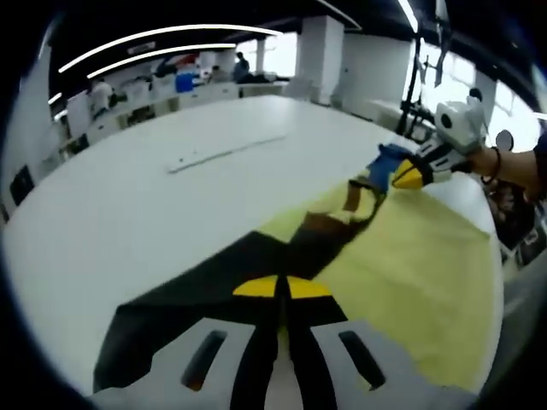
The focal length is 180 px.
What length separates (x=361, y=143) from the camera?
41.7cm

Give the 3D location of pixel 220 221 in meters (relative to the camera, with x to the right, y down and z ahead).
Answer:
(-0.066, 0.023, 0.191)

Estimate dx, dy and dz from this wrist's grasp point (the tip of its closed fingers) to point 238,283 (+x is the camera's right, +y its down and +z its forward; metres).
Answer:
(-0.029, 0.012, 0.000)

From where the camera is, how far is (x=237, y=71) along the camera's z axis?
3582mm

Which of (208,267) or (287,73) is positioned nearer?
(208,267)

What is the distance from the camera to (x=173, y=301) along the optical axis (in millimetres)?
103

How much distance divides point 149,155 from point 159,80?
1965mm

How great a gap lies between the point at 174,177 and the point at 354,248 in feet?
0.886

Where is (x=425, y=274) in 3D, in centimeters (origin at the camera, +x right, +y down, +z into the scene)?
(15.7, 8.1, 13.8)

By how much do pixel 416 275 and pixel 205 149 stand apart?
0.395 m

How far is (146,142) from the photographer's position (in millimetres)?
383

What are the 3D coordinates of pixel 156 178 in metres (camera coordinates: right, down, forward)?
(-0.204, -0.035, 0.249)

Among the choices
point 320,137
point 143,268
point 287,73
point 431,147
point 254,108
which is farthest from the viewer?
point 287,73

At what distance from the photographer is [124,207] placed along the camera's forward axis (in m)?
0.192

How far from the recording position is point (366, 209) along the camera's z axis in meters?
0.203

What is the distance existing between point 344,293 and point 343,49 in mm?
5408

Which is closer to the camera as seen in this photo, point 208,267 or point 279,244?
point 208,267

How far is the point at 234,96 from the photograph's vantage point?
201.5 centimetres

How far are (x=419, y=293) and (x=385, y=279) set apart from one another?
0.045 m

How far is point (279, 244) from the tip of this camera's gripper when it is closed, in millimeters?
42

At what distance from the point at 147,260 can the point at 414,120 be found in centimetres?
195.4

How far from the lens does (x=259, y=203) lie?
0.713ft

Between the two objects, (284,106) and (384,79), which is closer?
(284,106)

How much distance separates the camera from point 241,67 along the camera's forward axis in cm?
360.6

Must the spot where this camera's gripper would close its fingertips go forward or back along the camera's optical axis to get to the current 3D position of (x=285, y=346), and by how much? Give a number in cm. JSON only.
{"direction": "back", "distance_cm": 2.7}

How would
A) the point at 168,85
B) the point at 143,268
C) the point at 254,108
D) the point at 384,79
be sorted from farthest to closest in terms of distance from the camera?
the point at 384,79 > the point at 168,85 > the point at 254,108 > the point at 143,268

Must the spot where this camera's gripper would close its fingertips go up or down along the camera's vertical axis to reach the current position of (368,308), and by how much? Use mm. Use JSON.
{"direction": "down", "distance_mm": 39}
